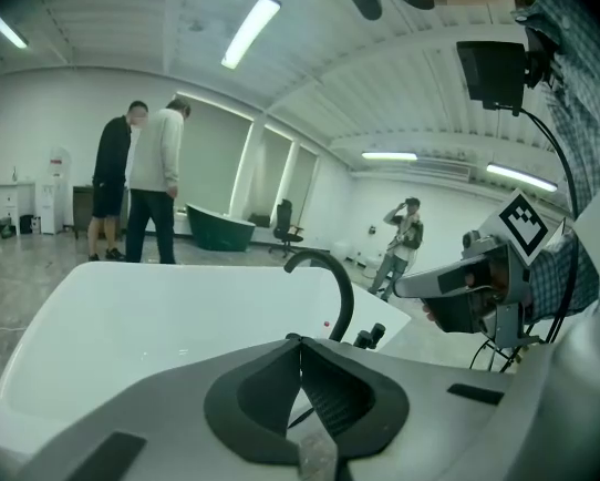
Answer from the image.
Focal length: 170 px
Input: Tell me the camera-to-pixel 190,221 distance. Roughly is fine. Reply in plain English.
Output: 8 feet from the camera.
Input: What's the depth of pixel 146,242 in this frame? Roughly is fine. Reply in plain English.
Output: It's 7 feet away.
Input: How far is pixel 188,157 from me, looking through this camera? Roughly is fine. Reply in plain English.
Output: About 8 feet from the camera.
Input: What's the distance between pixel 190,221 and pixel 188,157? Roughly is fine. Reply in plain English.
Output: Somewhere around 4 feet.
